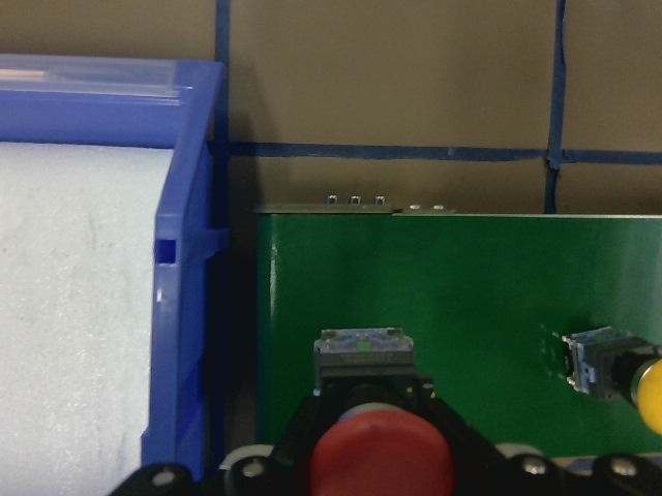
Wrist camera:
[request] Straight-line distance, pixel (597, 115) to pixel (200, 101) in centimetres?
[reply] 28.6 cm.
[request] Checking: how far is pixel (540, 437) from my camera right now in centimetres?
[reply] 29.5 cm.
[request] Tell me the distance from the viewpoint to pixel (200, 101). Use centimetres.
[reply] 26.2 cm.
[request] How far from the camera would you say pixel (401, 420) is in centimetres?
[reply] 12.3 cm.
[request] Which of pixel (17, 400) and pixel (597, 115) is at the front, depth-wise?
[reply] Pixel (17, 400).
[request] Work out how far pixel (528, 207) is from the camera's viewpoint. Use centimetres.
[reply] 35.8 cm.
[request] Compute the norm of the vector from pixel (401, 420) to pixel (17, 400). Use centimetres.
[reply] 29.5 cm.
